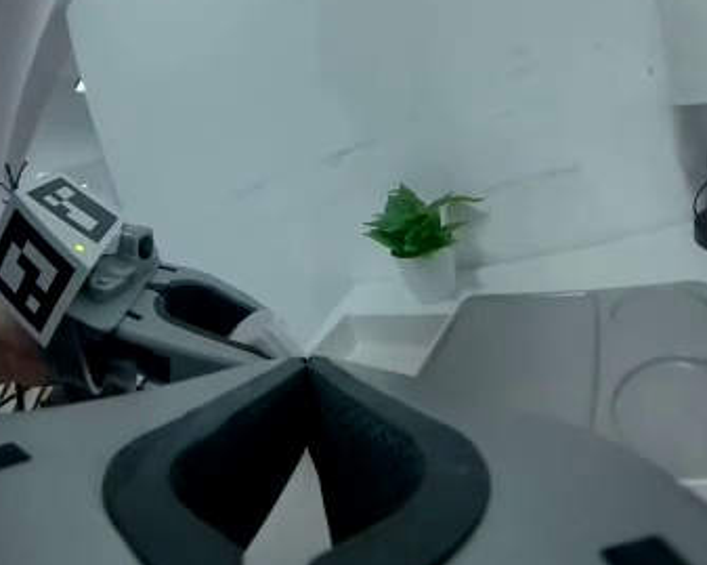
**Please tell me the depth of the spot at pixel (447, 141) as seen from the camera. (Unit: m) A rough figure will do. Just the number.**
0.52

**Please tell me the depth of the spot at pixel (30, 202) as seen from the camera. (Unit: m) A rough figure will do. Just the number.**
0.11

**Please tell me the depth of the spot at pixel (494, 89) as seen from the camera. (Unit: m) A rough figure will do. Just the number.**
0.44

**Please tell me the depth of the spot at pixel (131, 34) as seen from the camera. (Unit: m) A rough figure will do. Just the number.**
0.64

**Please tell me the depth of the spot at pixel (569, 244) as seen from the camera. (Unit: m) A rough figure will do. Just the number.**
0.52

**Please tell me the depth of the spot at pixel (84, 372) as seen from the camera. (Unit: m) A rough figure will do. Just the number.**
0.16

**So how far away from us is the spot at pixel (399, 85) in this picture, in m? A rough figure will do. Just the number.**
0.49

